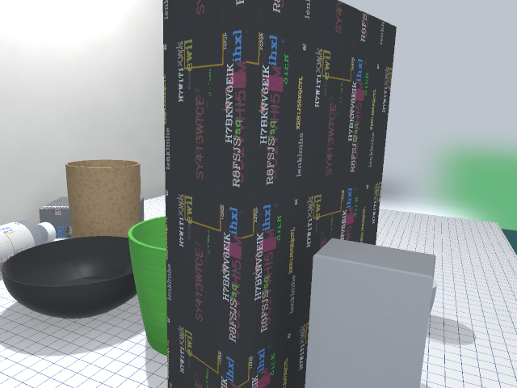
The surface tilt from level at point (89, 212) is 87°.
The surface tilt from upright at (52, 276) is 47°.
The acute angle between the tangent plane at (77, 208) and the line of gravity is 3°.
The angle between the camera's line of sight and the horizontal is 11°.
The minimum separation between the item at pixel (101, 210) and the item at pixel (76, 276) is 1 centimetre.
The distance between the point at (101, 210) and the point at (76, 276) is 8 centimetres.
